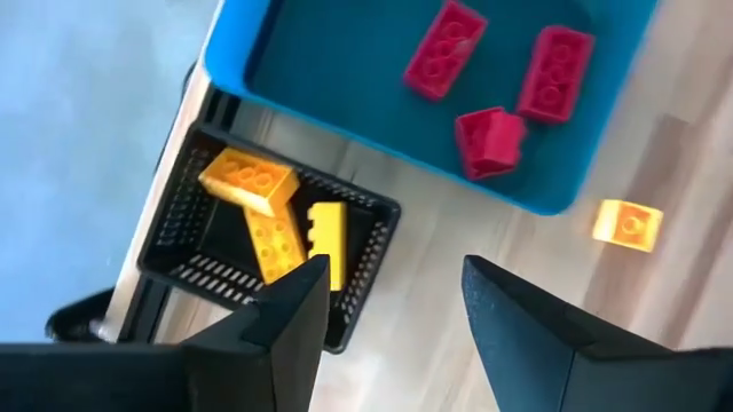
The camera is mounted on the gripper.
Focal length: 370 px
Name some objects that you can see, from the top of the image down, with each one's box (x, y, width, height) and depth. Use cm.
- red toy brick: [404, 0, 84, 101], 28.4 cm
- blue plastic bin: [205, 0, 451, 215], 29.8 cm
- red toy brick: [518, 26, 76, 98], 28.2 cm
- red toy brick: [456, 108, 70, 72], 25.2 cm
- black plastic basket: [139, 126, 262, 228], 30.0 cm
- yellow toy brick: [198, 148, 101, 68], 26.6 cm
- yellow toy brick: [592, 200, 71, 52], 28.0 cm
- yellow toy brick: [308, 203, 39, 88], 27.2 cm
- yellow toy brick: [244, 205, 61, 80], 28.3 cm

